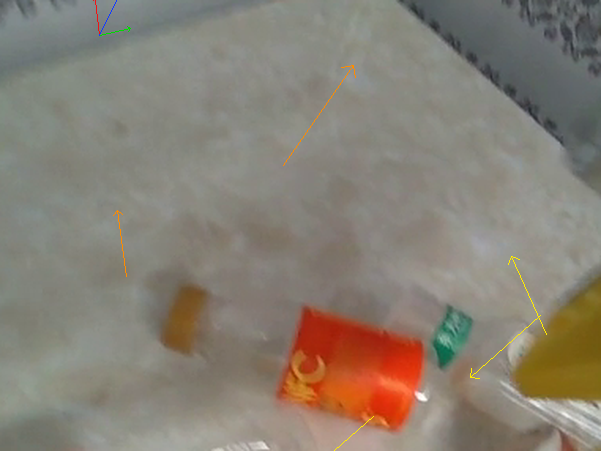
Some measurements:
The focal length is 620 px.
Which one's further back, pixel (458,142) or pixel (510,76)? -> pixel (510,76)
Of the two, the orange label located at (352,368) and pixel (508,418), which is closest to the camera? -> orange label located at (352,368)
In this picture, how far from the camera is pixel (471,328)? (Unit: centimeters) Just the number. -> 39.1
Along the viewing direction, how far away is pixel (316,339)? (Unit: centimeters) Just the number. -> 34.5
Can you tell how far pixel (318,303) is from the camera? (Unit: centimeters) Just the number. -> 43.1
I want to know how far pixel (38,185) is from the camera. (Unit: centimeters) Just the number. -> 43.0
